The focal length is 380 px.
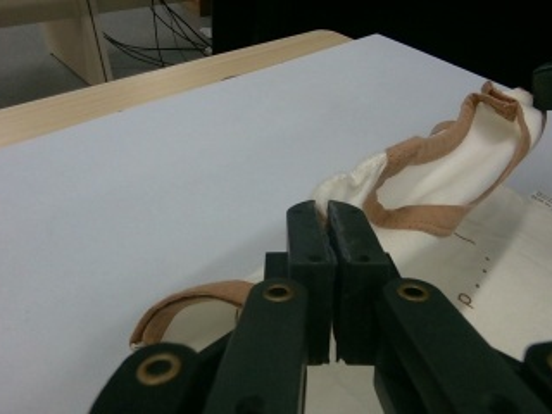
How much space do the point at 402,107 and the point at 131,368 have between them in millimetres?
392

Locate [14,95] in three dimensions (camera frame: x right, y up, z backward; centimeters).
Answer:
(-109.0, 46.6, -159.8)

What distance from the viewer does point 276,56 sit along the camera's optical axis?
1.676 ft

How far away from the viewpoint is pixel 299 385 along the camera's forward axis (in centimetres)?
5.0

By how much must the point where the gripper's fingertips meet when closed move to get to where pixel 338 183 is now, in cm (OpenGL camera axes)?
(1.1, 1.7, -3.5)

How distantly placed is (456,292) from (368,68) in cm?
32.6

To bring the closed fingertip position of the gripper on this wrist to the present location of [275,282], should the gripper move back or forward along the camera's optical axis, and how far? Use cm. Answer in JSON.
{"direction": "back", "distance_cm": 3.8}

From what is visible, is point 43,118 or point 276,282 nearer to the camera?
point 276,282

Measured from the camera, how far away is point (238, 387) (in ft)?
0.17

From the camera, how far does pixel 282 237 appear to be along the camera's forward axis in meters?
0.24

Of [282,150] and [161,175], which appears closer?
[161,175]

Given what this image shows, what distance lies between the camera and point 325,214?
0.403ft

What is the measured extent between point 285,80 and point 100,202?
0.25m

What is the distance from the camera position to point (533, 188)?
30.6 centimetres

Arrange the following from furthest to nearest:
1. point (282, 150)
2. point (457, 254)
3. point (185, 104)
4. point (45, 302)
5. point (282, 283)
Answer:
point (185, 104) > point (282, 150) > point (457, 254) > point (45, 302) > point (282, 283)

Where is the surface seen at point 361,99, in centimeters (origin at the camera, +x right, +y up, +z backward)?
(9.2, 11.5, -39.6)

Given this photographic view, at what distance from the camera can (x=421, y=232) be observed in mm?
177

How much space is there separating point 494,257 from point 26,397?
0.893ft

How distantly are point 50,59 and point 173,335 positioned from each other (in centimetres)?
212.4

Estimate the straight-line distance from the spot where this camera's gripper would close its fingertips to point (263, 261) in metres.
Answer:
0.12

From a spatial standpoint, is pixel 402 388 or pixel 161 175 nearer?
pixel 402 388

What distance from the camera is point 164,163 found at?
291 millimetres

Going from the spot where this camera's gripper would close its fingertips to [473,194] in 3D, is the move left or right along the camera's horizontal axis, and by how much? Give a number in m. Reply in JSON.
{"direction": "right", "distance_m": 0.087}

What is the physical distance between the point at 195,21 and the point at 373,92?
7.339 feet

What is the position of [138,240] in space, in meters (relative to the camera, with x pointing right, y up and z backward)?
(-0.084, -0.021, -0.234)

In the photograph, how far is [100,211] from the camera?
0.25 m

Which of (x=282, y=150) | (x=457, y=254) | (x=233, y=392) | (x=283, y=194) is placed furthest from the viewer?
(x=282, y=150)
